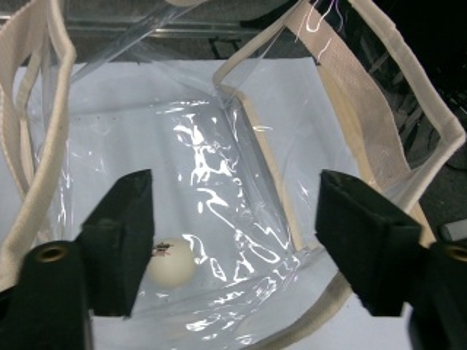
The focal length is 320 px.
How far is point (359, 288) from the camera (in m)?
0.08
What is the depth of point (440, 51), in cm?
122.6
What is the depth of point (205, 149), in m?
0.35
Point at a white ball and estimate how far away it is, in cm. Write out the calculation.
Pixel: (170, 270)
Edge pixels: (171, 238), (171, 288)
Size in the image = 288 - 238 = 50 px
Real size ~ 4.3 cm
Distance from the camera = focal length * real size / size in the image = 320 * 4.3 / 50 = 27.5 cm
